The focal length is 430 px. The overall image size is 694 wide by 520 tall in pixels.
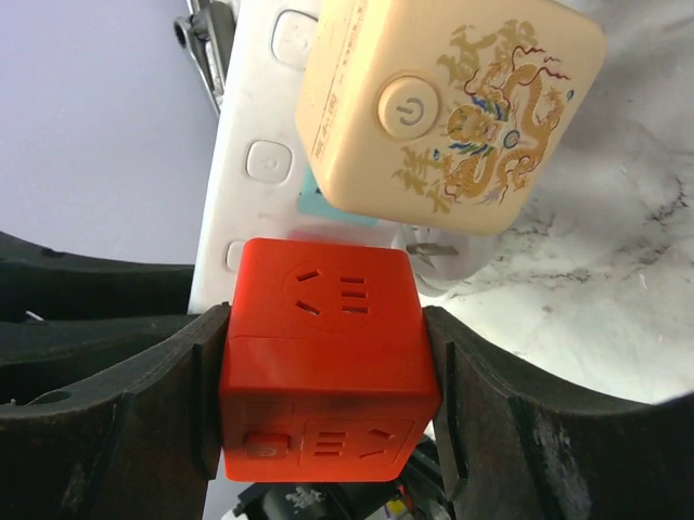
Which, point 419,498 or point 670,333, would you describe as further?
point 419,498

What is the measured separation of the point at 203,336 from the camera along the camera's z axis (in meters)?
0.116

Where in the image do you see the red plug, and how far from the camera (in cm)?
(320, 325), 12.0 cm

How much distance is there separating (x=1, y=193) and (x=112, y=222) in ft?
0.380

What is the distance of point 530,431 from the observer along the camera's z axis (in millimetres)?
66

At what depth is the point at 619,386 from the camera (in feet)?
0.647

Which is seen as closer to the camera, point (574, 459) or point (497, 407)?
point (574, 459)

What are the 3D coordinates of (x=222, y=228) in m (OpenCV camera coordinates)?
(-0.047, -0.013, 0.158)

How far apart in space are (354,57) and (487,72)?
0.028 m

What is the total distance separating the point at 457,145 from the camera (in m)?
0.094

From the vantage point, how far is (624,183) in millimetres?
167

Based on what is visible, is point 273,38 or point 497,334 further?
point 497,334

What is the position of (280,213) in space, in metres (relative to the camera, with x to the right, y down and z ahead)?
(-0.026, -0.018, 0.159)

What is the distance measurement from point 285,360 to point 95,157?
53.7 cm

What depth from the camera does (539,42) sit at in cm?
8.5

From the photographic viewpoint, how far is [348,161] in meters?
0.094

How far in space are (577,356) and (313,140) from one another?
0.178 m

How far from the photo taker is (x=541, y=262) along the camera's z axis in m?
0.211
